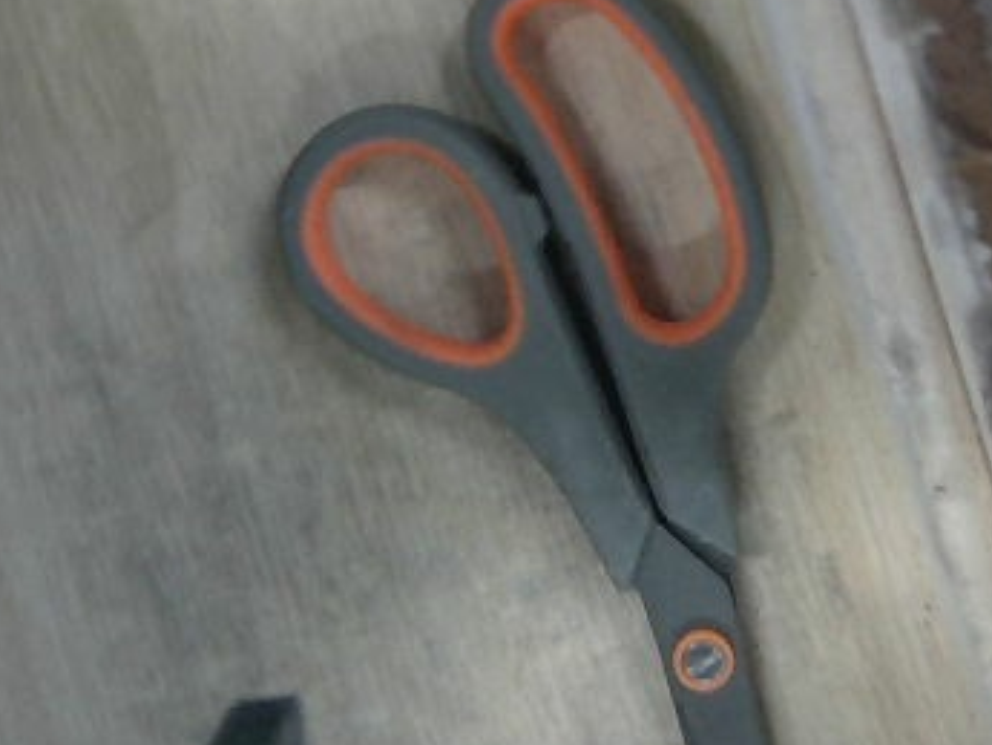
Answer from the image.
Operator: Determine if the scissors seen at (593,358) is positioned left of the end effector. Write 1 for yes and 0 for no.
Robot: 1
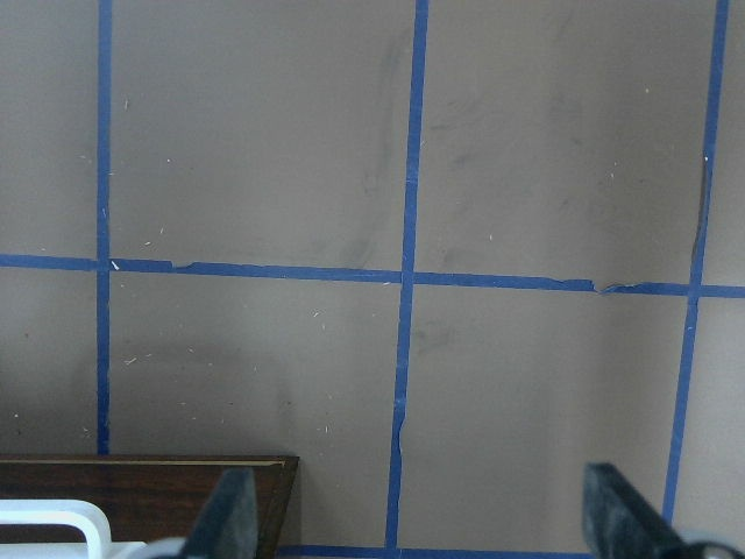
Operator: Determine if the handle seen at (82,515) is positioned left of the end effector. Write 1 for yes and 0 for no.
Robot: 1
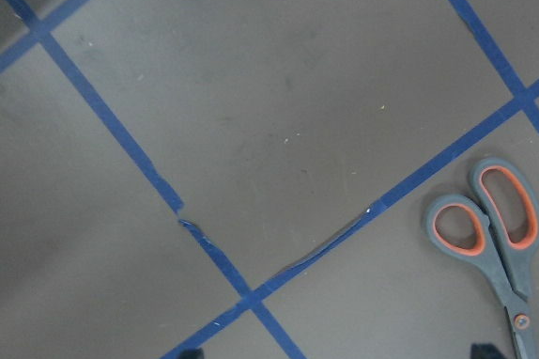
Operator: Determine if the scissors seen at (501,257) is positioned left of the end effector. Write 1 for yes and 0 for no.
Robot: 0
